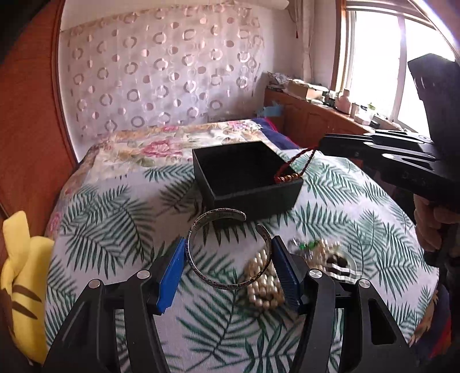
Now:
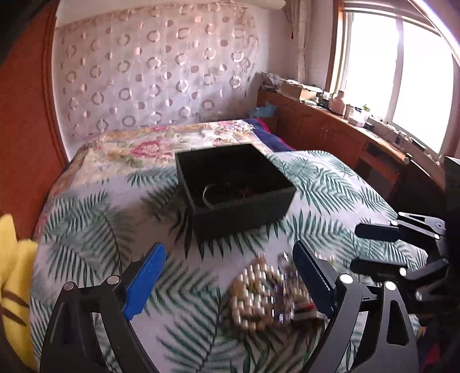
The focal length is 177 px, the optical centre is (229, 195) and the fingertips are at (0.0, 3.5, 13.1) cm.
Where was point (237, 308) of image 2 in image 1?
[252, 287]
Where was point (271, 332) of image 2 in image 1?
[283, 310]
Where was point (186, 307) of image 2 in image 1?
[205, 288]
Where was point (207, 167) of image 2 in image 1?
[221, 162]
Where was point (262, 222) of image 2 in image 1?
[272, 212]
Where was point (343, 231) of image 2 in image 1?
[348, 222]
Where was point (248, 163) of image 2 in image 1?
[258, 159]
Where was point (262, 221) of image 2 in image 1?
[272, 211]
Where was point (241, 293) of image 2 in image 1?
[255, 274]
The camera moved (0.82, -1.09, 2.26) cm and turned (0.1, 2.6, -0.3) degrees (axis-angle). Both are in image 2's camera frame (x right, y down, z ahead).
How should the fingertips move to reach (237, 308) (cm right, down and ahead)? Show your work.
In image 1: (252, 287)
Lens distortion: too large to triangulate
Depth by eye ≈ 13.8 cm
Right of the camera ≈ 0.7 cm
Down from the camera ≈ 10.4 cm
Offset = (right, down, depth) − fingertips = (0.7, 10.4, 13.8) − (0.0, 3.5, 13.1) = (0.7, 6.9, 0.7) cm
Would the fingertips close on that exact spot? no
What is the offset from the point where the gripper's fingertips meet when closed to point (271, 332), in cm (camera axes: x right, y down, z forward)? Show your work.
In image 1: (283, 310)
Lens distortion: too large to triangulate
Depth by eye ≈ 12.7 cm
Right of the camera ≈ 3.9 cm
Down from the camera ≈ 12.9 cm
Offset = (right, down, depth) − fingertips = (3.9, 12.9, 12.7) − (0.0, 3.5, 13.1) = (3.9, 9.4, -0.4) cm
Would the fingertips close on that exact spot? no
